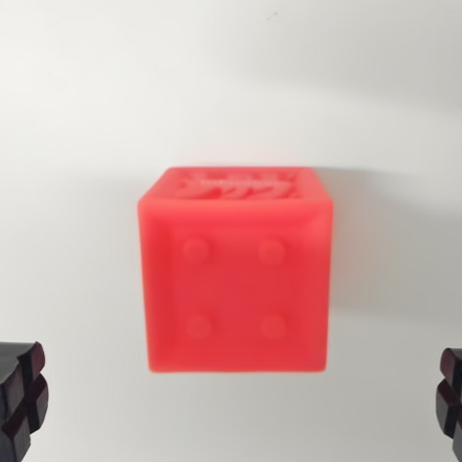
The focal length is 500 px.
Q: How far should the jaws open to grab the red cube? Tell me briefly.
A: That'd be about 53 mm.
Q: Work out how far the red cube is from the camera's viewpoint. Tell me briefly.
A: Roughly 141 mm.
